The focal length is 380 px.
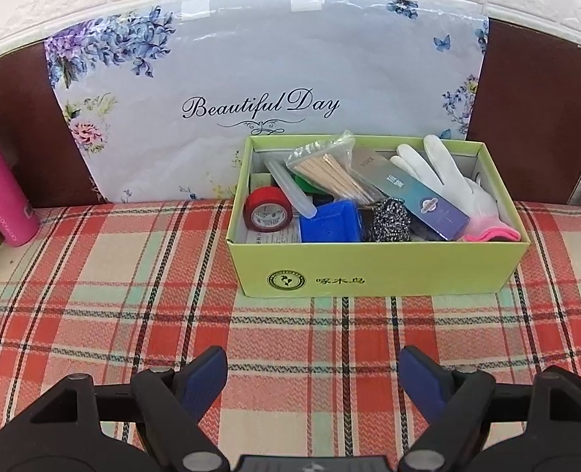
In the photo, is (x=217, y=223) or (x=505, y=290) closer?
(x=505, y=290)

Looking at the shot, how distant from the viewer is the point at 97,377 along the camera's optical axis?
324mm

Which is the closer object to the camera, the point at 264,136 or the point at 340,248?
the point at 340,248

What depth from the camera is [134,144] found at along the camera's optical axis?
0.425 meters

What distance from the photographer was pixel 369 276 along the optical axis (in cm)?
34.3

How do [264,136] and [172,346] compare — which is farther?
[264,136]

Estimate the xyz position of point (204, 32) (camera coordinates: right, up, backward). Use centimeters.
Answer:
(-8.7, 20.1, -32.6)

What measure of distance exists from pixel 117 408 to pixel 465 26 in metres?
0.402

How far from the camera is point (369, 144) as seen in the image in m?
0.411

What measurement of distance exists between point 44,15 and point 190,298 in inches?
14.80

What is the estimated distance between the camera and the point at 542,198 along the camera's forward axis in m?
0.456

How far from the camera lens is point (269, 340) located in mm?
345

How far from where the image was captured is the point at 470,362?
318mm

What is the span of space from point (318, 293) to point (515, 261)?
0.199 meters

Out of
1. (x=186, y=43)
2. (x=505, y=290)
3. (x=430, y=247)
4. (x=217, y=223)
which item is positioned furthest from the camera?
(x=217, y=223)

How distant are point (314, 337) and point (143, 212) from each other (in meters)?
0.283

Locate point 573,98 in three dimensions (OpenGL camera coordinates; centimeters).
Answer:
(33.8, 17.5, -33.9)

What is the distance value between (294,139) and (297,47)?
10.7 cm

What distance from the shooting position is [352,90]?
1.215 feet

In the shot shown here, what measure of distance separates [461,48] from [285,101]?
0.193m

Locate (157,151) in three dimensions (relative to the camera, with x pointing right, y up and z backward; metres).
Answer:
(-0.164, 0.105, -0.435)

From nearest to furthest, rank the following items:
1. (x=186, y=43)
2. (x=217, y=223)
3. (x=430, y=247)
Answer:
(x=430, y=247) → (x=186, y=43) → (x=217, y=223)

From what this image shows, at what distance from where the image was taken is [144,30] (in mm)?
320
